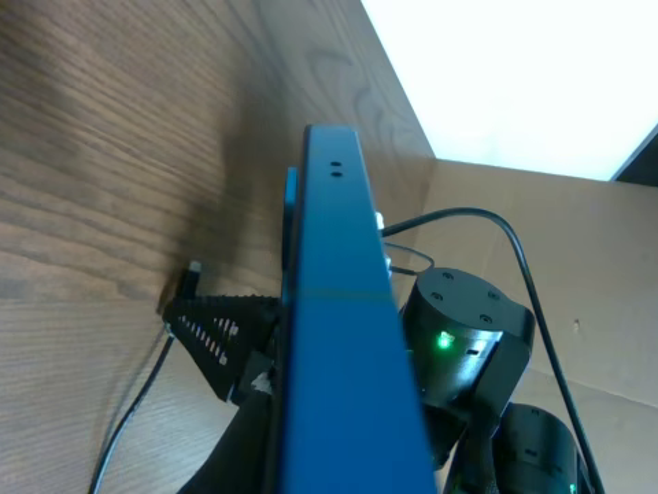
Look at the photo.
camera-to-spot at pixel (133,332) distance (mm): 301
which nearer the spot at pixel (577,89) or the spot at pixel (247,313): spot at pixel (247,313)
depth margin the spot at pixel (594,28) over the spot at pixel (488,327) (mm): 268
the spot at pixel (44,19) camera range (mm): 201
the spot at pixel (29,323) depth from viewpoint (mm): 229
